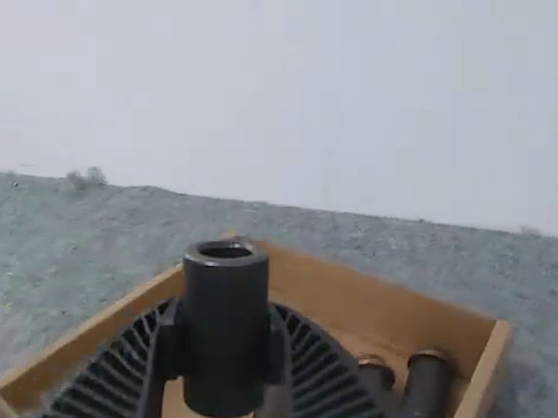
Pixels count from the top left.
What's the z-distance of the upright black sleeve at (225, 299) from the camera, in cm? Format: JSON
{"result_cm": 10.8}
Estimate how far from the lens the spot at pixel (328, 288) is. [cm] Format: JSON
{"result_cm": 26.9}
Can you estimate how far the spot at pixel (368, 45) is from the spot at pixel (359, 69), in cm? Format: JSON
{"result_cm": 1.7}
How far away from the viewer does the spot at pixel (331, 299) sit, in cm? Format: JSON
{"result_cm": 27.0}
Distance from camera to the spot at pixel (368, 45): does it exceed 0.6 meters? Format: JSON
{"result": false}
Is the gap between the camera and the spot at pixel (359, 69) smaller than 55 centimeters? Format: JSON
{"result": true}
